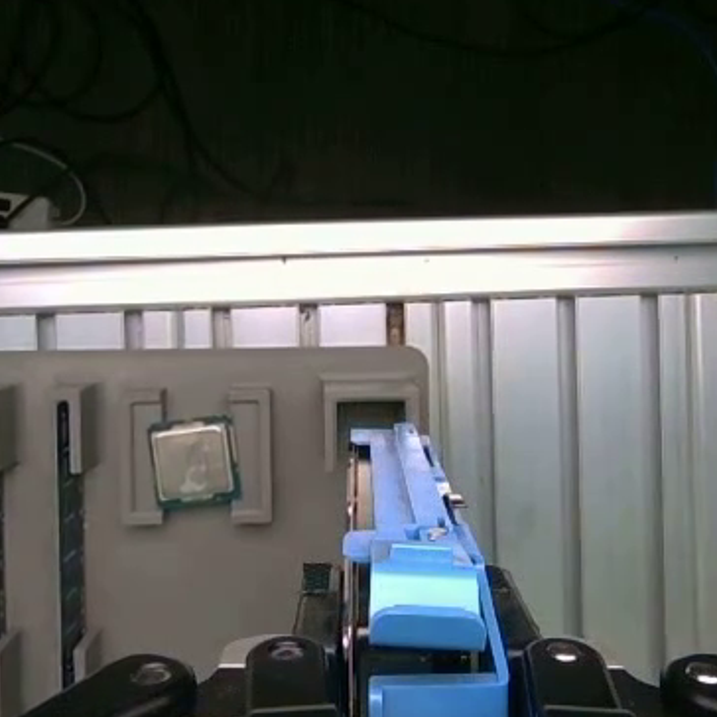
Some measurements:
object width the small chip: 3.5 centimeters
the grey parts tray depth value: 34.7 centimeters
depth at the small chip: 33.7 centimeters
